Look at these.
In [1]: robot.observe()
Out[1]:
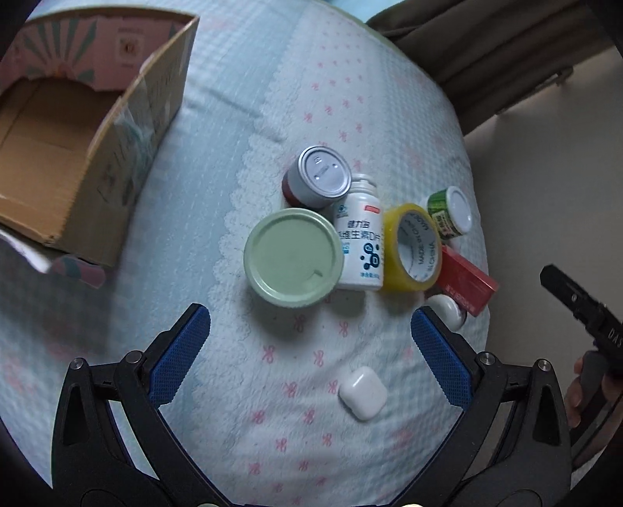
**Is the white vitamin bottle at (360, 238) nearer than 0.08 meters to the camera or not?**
No

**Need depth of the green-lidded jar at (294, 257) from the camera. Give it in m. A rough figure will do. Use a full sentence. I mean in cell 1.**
The green-lidded jar at (294, 257) lies at roughly 0.14 meters from the camera.

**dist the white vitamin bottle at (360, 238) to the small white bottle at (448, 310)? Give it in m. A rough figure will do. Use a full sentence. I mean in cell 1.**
Between the white vitamin bottle at (360, 238) and the small white bottle at (448, 310), the distance is 0.14 meters.

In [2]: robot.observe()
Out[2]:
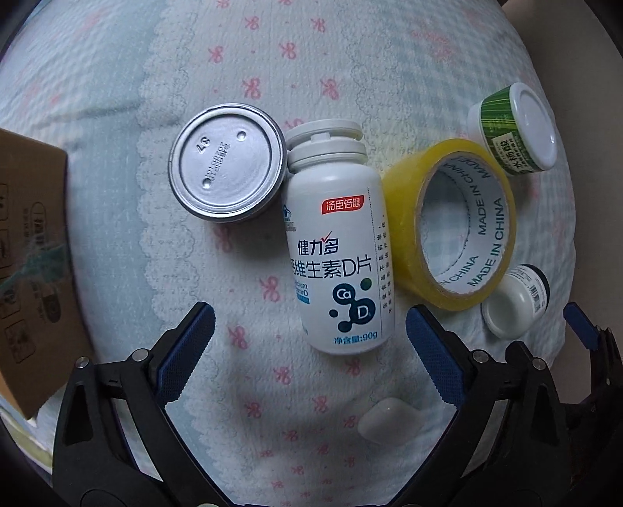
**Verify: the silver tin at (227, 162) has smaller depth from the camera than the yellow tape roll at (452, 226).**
Yes

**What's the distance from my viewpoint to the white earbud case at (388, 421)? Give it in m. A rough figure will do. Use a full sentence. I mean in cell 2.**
The distance from the camera to the white earbud case at (388, 421) comes out to 0.13 meters.

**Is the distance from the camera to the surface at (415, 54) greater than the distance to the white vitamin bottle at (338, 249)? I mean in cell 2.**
Yes

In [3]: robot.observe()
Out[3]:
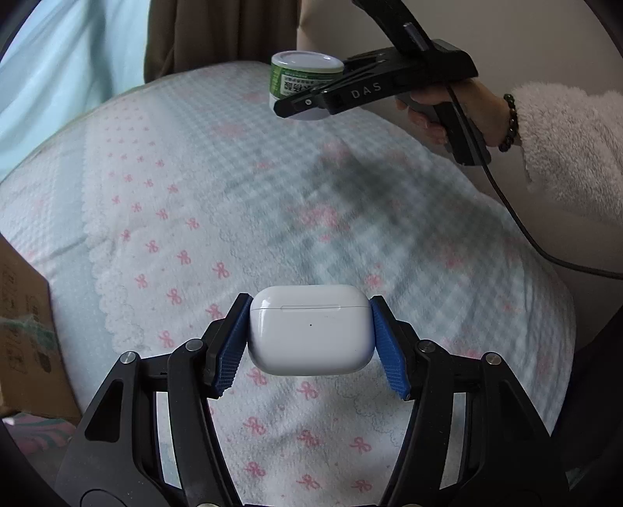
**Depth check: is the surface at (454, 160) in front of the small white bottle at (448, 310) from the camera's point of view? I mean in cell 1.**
No

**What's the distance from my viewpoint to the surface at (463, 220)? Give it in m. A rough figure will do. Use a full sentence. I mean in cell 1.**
The distance from the camera to the surface at (463, 220) comes out to 0.25 meters.

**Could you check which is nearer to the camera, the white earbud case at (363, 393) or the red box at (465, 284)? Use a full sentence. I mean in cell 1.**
For the white earbud case at (363, 393) versus the red box at (465, 284), closer to the camera is the white earbud case.

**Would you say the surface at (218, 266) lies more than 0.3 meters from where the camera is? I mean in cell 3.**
No

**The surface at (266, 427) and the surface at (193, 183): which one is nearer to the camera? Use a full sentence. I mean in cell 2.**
Between the surface at (193, 183) and the surface at (266, 427), the nearer to the camera turns out to be the surface at (193, 183).

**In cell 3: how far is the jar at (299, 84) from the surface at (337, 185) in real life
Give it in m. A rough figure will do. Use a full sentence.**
The distance from the surface at (337, 185) to the jar at (299, 84) is 0.12 meters.

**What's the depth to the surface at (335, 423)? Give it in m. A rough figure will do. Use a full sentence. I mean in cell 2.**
The camera sees the surface at (335, 423) at a depth of 0.14 meters.

